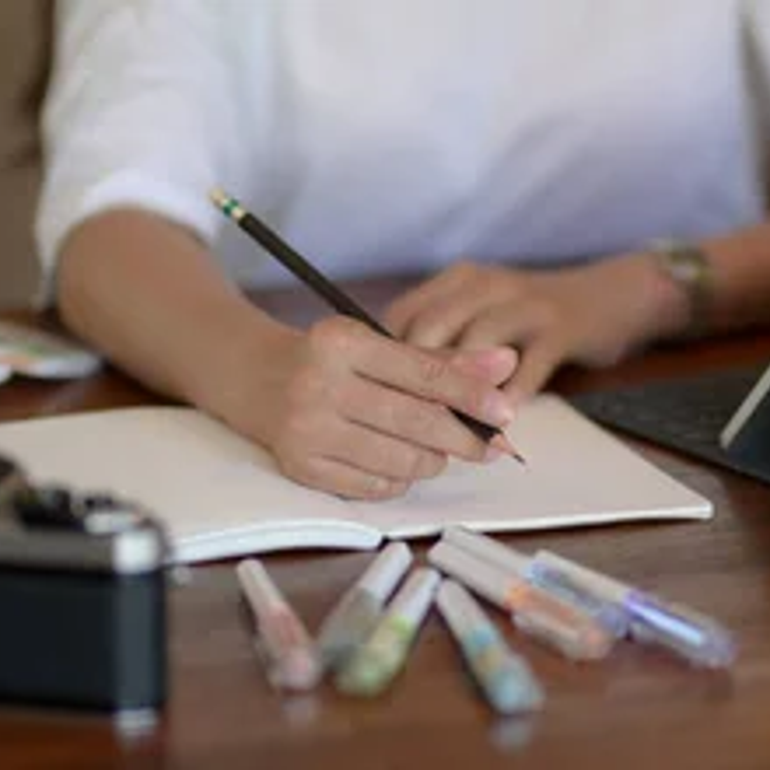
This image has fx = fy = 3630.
depth difference (the surface at (x=631, y=78) farther than the highlighter pen located at (x=642, y=610)): 66 cm
depth difference (the surface at (x=264, y=169) farther than the open notebook located at (x=292, y=516)): 56 cm
depth difference (the surface at (x=467, y=85) farther than the surface at (x=533, y=607)): 64 cm
measured distance the open notebook located at (x=292, y=516) to the highlighter pen located at (x=642, y=610): 17 cm
distance between the surface at (x=533, y=607) and the surface at (x=467, y=85): 68 cm
